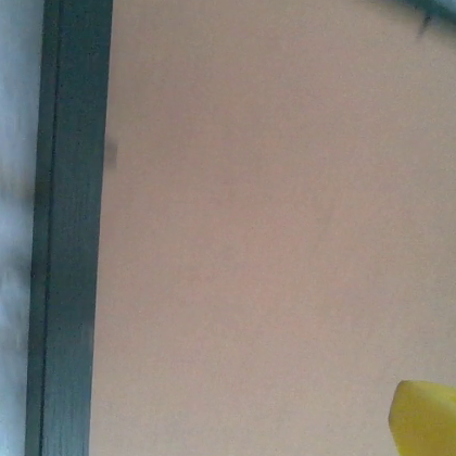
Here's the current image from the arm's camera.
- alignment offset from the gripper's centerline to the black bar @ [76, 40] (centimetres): left by 4 / up by 7
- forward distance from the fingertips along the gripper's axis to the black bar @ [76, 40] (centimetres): 10
